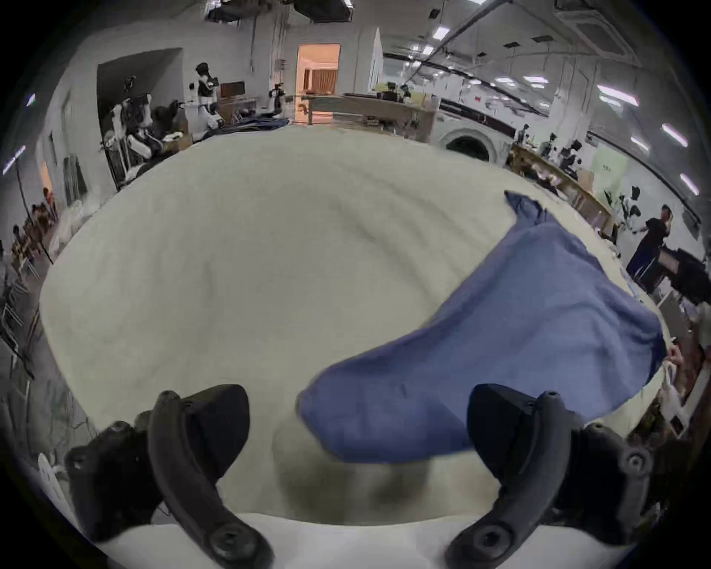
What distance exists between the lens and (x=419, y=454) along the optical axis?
3.86 inches

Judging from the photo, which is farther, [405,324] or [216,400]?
[405,324]

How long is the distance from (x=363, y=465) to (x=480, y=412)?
79 millimetres

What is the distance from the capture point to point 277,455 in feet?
0.31

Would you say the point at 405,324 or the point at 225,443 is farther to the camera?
the point at 405,324

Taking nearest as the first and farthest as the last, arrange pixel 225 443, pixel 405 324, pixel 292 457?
1. pixel 225 443
2. pixel 292 457
3. pixel 405 324

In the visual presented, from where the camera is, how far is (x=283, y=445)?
100mm

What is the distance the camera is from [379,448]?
0.327 ft

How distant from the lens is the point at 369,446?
0.328 ft

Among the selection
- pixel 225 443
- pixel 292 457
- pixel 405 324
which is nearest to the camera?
pixel 225 443

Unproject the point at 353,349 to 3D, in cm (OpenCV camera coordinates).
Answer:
(-0.2, 4.8, 15.3)

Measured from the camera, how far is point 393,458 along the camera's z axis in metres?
0.10

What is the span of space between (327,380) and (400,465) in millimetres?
74

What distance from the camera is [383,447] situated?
0.10 m

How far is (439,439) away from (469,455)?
1.20 inches

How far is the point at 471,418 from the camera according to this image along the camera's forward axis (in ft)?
0.25

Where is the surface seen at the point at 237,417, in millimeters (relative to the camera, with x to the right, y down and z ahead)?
(-51, 56, 69)

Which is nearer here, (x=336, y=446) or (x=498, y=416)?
(x=498, y=416)

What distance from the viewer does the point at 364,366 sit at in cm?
13.5

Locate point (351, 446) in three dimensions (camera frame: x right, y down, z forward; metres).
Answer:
(-0.003, 0.094, 0.100)

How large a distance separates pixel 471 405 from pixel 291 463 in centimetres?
10.7
